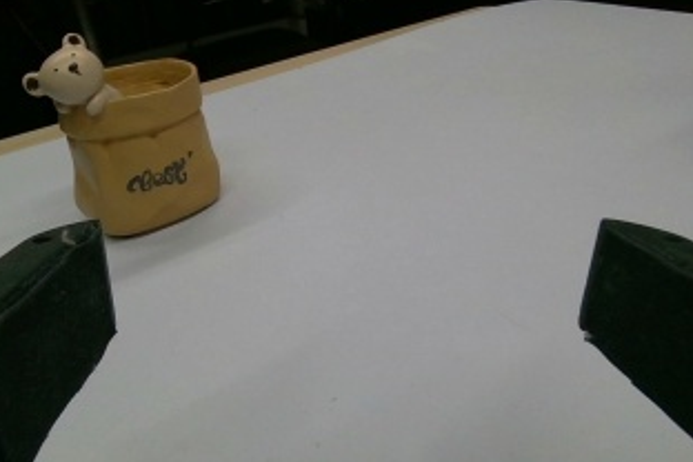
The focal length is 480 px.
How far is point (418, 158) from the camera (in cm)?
31.9
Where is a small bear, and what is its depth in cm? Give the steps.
Pixel: (65, 81)
Endpoints: (55, 103), (99, 59)
Apparent size = sqrt((99 - 55)^2 + (103 - 59)^2) = 62 px
Physical size: about 2.9 cm
Distance from the camera = focal length * physical size / apparent size = 480 * 2.9 / 62 = 22.5 cm
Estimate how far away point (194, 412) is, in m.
0.178
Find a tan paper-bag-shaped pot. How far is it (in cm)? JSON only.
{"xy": [145, 161], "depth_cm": 25.1}
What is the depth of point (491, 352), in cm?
18.7
